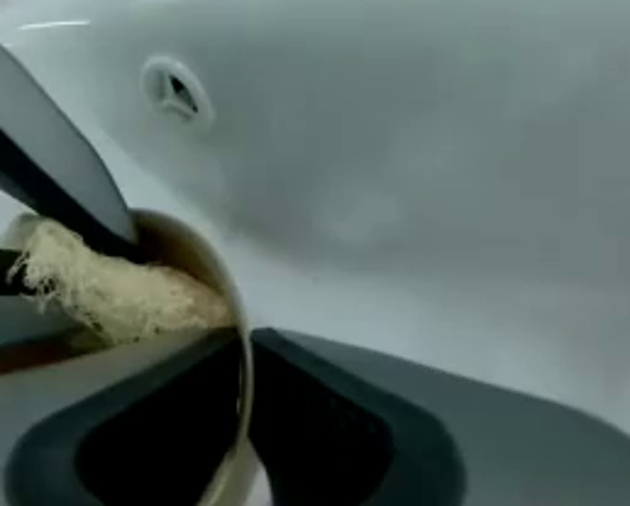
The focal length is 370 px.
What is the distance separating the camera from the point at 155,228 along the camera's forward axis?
0.424 feet

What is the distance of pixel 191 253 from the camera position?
12.8cm

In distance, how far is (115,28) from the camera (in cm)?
9.1

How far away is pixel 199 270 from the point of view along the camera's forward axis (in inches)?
5.01

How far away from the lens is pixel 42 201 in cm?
9.3

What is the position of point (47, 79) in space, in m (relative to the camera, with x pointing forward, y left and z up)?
(0.124, 0.120, 0.073)

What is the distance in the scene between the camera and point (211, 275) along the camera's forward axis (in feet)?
0.413

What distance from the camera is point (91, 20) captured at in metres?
0.093

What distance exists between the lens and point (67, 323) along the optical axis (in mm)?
103

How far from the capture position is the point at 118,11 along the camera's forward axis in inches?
3.46
